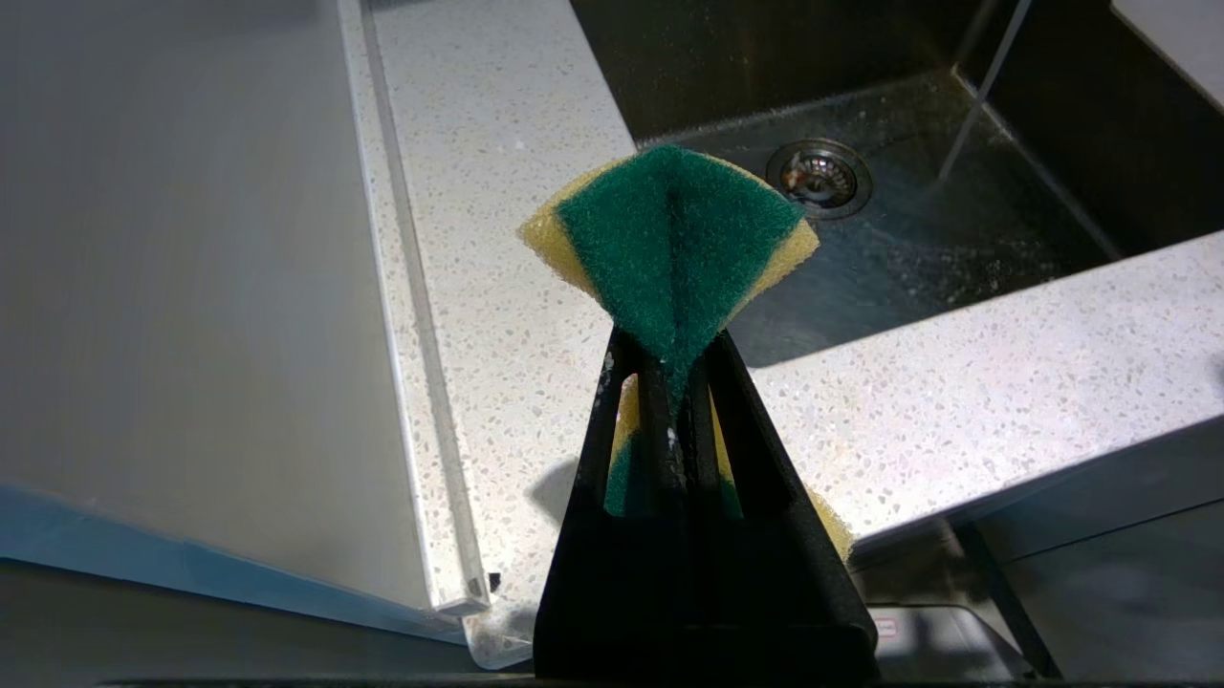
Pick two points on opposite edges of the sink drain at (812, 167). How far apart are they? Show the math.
Real size: about 11.4 cm
Endpoints: (785, 145), (861, 207)
Apparent size = sqrt((861 - 785)^2 + (207 - 145)^2) = 98 px
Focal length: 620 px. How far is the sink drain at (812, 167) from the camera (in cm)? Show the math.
Depth = focal length * real size / apparent size = 620 * 11.4 / 98 = 72.1 cm
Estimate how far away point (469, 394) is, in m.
0.34
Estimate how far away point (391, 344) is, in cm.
30.3
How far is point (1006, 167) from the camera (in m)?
0.70
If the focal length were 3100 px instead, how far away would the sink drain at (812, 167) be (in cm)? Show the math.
Depth = focal length * real size / apparent size = 3100 * 11.4 / 98 = 360.6 cm
